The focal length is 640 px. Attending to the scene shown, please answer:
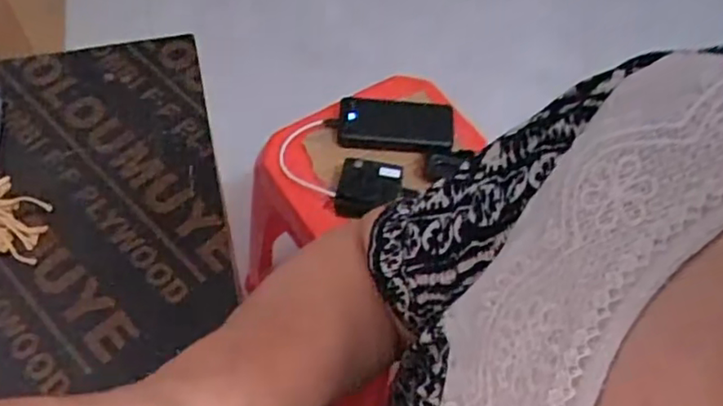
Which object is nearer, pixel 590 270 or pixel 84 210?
pixel 590 270

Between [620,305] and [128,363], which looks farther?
[128,363]

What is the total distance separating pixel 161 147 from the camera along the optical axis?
1.483ft

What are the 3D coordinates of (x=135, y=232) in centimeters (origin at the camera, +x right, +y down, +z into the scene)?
(-14.6, 1.9, 41.6)

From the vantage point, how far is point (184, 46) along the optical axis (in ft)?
1.653

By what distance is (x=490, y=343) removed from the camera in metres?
0.263

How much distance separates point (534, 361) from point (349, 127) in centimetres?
66.0

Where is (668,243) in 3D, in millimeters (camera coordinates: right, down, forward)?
(105, 14, 218)

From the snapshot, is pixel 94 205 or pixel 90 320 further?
pixel 94 205

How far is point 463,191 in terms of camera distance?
32.3cm

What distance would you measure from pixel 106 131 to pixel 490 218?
0.971 feet

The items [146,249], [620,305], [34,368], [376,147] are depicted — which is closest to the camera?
[620,305]

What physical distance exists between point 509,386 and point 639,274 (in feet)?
0.212

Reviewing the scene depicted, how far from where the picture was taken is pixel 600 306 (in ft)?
0.737

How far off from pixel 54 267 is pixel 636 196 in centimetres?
33.9

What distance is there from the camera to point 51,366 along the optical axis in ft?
1.212

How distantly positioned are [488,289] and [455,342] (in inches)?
1.17

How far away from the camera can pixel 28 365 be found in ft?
1.215

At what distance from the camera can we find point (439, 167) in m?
0.854

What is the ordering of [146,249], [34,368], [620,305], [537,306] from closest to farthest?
[620,305] < [537,306] < [34,368] < [146,249]

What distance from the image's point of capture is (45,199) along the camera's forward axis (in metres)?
0.424

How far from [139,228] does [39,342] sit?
89mm

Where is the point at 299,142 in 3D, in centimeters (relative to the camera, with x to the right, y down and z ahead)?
(-8.4, -8.3, 87.6)
